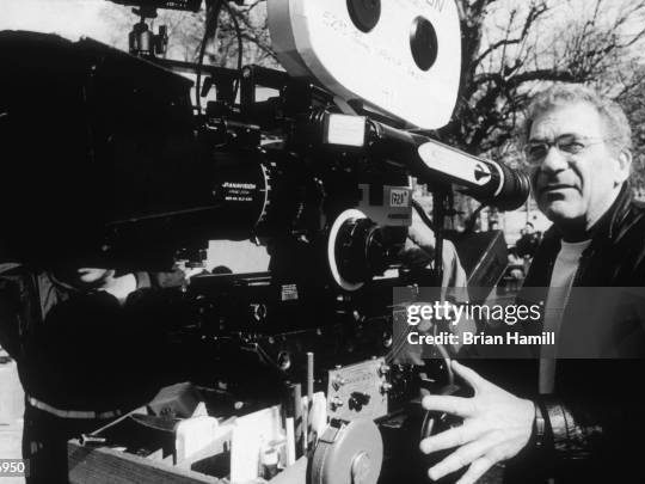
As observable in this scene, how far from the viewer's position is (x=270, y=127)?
100 cm

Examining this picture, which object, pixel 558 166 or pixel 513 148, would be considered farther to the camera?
pixel 513 148

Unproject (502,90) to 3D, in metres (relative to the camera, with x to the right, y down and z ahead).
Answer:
(2.74, -2.31, 8.21)

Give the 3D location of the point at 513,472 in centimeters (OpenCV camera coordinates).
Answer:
(36, 43, 102)

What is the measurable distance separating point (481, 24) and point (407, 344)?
7627mm

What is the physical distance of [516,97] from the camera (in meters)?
8.73

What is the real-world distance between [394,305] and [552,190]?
0.45 meters

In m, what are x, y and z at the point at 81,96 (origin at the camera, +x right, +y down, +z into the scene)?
(-0.39, -0.24, 0.88)

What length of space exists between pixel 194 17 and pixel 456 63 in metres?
8.39

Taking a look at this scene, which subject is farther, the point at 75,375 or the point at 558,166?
the point at 75,375

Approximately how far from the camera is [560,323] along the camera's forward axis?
1.21 metres

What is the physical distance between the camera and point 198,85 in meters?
1.11

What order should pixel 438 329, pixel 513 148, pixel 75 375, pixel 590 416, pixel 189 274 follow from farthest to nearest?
pixel 513 148
pixel 189 274
pixel 75 375
pixel 438 329
pixel 590 416

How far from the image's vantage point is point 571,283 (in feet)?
4.00

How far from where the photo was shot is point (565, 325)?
1.18 m

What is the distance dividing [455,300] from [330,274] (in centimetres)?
39

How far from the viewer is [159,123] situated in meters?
0.93

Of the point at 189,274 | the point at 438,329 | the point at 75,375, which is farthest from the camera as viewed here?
the point at 189,274

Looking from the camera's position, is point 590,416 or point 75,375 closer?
point 590,416

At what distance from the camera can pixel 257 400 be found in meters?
1.11

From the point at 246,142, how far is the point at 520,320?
0.82 meters

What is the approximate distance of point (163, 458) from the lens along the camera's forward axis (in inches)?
38.7

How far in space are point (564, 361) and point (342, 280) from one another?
524mm
